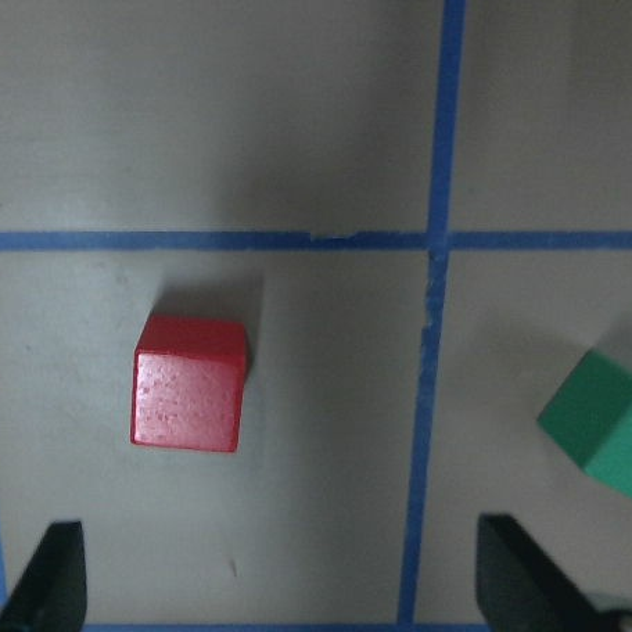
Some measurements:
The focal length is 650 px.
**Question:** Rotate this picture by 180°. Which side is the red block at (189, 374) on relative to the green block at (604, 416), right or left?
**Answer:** right

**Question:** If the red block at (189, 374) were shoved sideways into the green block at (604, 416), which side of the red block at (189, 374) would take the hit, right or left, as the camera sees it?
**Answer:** right

